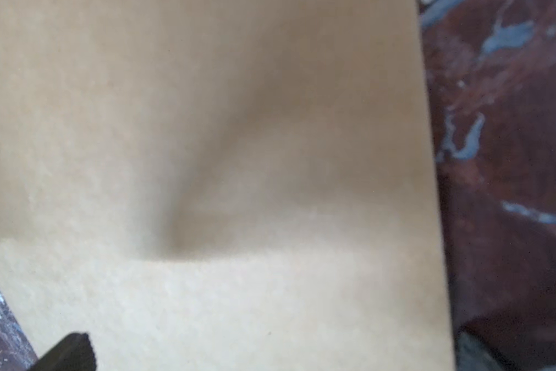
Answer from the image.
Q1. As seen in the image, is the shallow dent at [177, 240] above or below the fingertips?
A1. The shallow dent at [177, 240] appears above the fingertips in the image.

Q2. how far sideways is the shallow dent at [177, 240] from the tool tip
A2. Close to 0.029 m left.

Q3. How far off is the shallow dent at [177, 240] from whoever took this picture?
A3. Depth: 0.113 m.

